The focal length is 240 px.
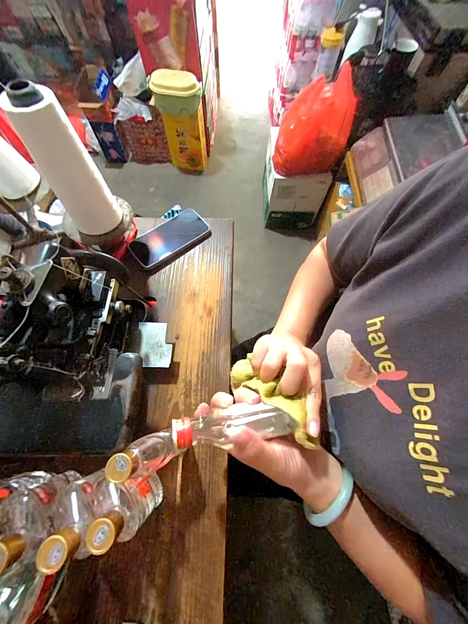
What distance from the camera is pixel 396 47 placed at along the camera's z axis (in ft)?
2.795

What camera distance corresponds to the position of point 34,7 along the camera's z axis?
124.8cm

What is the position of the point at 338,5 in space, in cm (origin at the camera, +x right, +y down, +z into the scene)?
(50.4, -148.4, 117.3)

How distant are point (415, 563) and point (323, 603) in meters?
1.039

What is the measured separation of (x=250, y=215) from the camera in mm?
1430

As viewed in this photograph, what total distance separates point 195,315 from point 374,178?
90.1 cm

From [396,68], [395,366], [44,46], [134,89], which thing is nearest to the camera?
[395,366]

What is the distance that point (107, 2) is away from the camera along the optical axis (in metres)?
1.138

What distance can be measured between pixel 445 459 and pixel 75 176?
0.495m

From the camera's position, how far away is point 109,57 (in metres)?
1.356

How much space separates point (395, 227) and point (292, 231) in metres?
1.263

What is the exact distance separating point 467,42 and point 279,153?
785mm

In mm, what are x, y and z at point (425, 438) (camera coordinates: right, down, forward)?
(162, 107, 205)

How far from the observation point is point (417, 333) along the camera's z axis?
0.224 m

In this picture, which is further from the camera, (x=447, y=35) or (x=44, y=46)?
(x=44, y=46)

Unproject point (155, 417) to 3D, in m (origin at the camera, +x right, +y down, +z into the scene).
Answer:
(-0.117, 0.157, 0.359)

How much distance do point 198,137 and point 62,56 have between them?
958 mm

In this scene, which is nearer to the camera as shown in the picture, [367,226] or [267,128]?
[367,226]

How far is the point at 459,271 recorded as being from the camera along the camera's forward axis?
8.14 inches

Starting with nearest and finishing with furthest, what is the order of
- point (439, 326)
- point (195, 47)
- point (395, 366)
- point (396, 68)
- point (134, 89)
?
1. point (439, 326)
2. point (395, 366)
3. point (396, 68)
4. point (195, 47)
5. point (134, 89)

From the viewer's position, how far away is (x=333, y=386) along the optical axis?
0.289 metres

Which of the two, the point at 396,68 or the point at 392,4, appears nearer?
the point at 396,68

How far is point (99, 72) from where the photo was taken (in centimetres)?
130.9
